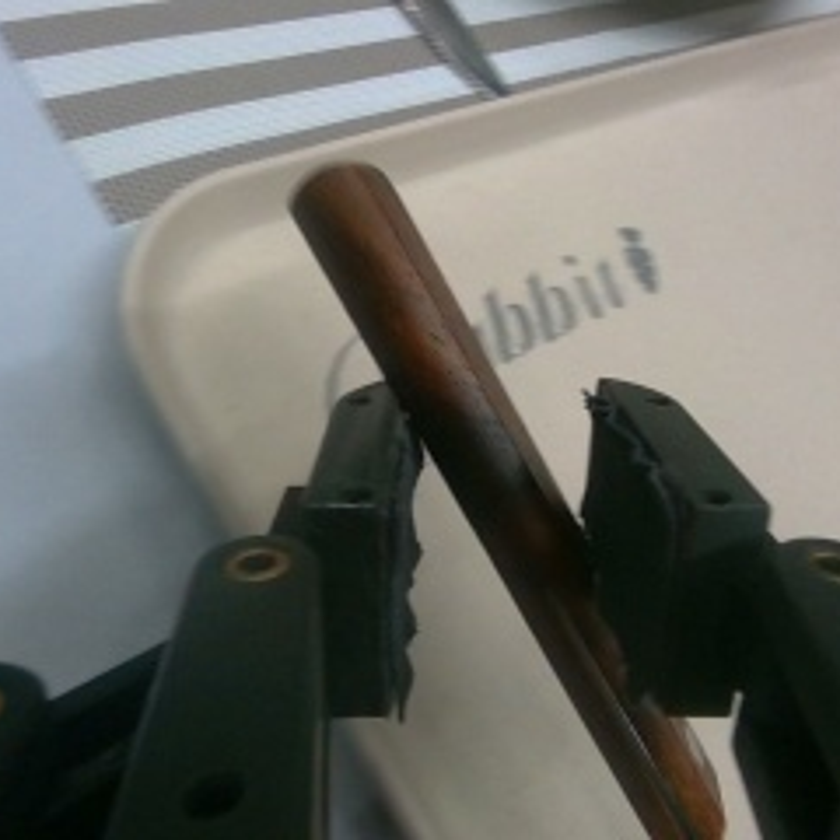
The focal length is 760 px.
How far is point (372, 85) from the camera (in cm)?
19.2
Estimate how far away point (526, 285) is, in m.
0.177
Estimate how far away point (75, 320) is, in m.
0.141
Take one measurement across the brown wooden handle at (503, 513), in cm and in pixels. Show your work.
Actual span ~ 1.2 cm
Opposite edges: (476, 529), (555, 484)
Span in pixels = sqrt((555 - 476)**2 + (529 - 484)**2) = 91 px
